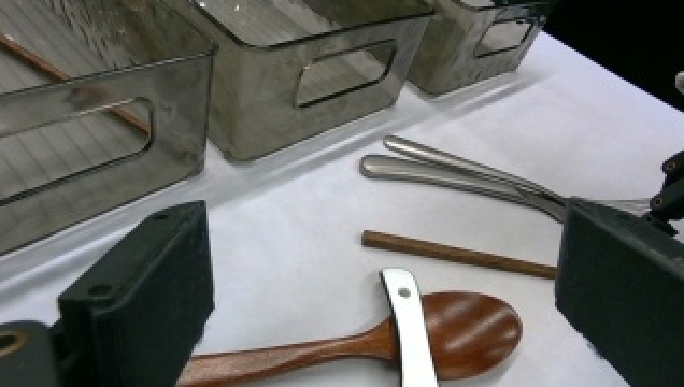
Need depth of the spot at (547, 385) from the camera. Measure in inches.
Roughly 8.6 in from the viewpoint.
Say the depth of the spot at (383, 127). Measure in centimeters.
The depth is 33.3 cm.
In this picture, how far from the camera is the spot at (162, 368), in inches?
I'd say 3.0 in.
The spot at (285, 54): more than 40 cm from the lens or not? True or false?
false
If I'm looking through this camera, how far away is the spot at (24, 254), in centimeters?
Looks like 19.9 cm.
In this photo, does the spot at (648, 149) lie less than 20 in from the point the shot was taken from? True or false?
true
